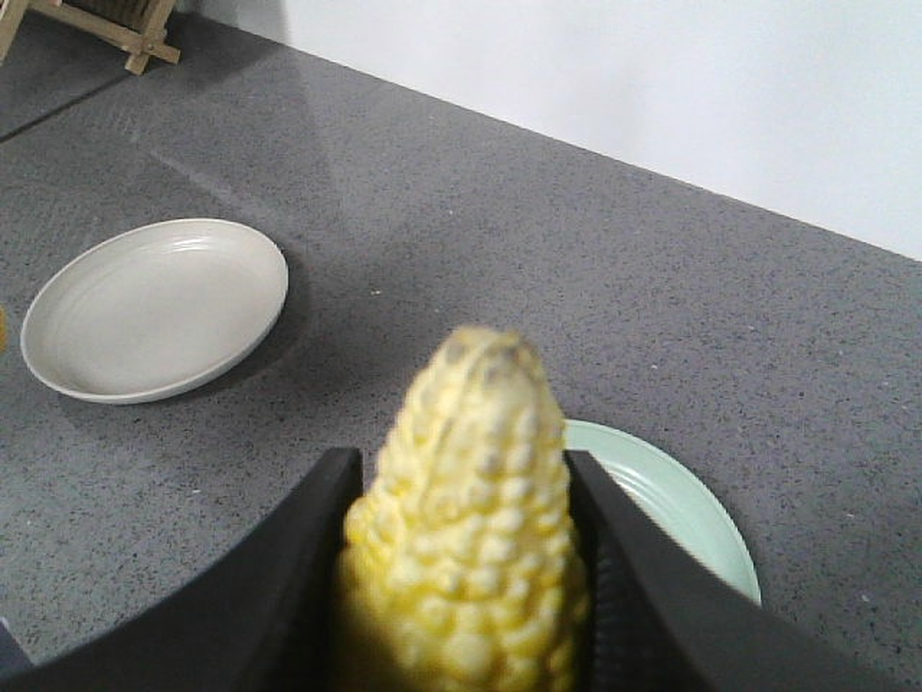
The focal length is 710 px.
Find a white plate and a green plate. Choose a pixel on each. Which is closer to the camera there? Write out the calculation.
White plate: pixel (157, 307), depth ≈ 57.2 cm
Green plate: pixel (692, 512), depth ≈ 40.4 cm
Comparison: 40.4 < 57.2
Answer: green plate
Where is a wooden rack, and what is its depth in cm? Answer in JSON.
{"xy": [100, 22], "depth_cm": 81.6}
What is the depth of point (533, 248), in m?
0.60
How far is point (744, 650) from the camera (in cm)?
6.5
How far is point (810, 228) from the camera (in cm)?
58.0
